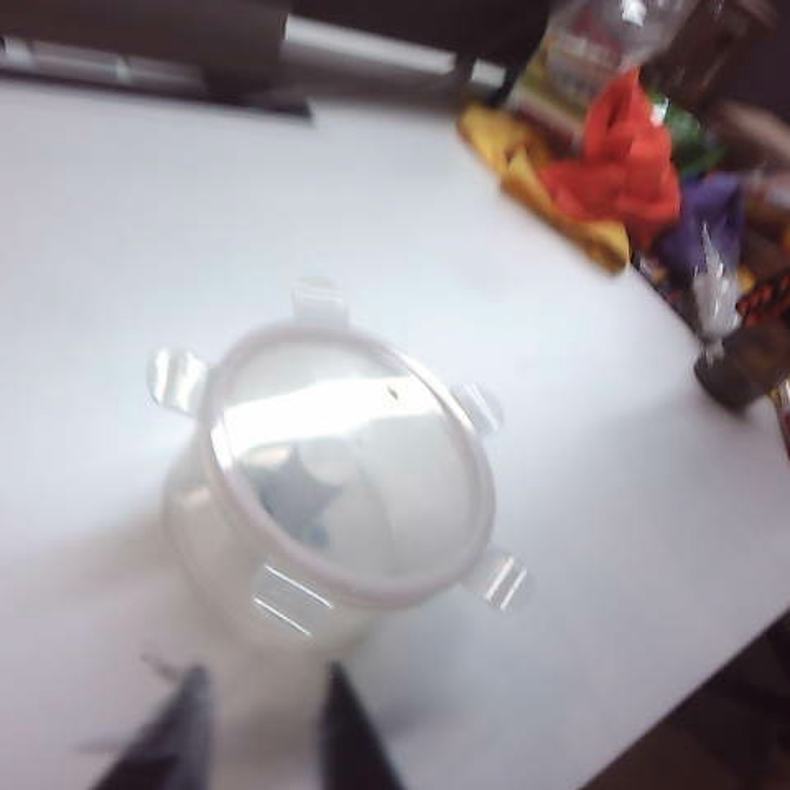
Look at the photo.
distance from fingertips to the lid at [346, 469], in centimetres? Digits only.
29.0

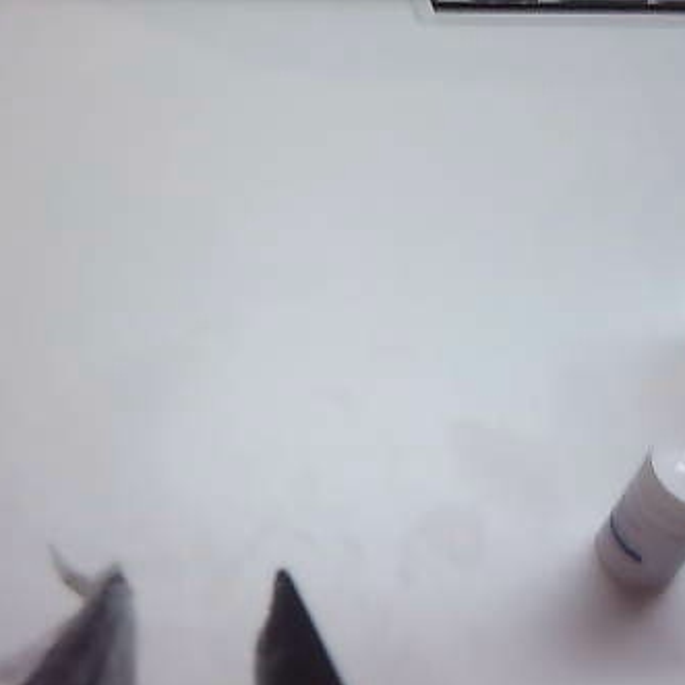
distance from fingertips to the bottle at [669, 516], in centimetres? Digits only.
28.9

